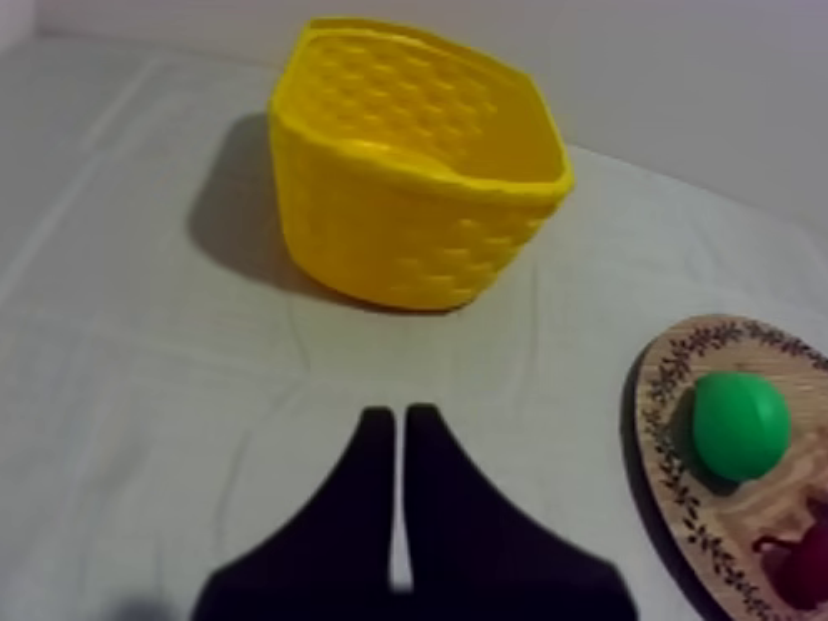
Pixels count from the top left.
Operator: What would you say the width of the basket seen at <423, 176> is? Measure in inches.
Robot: 6.6 inches
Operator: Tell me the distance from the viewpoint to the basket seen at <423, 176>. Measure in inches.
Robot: 13.0 inches
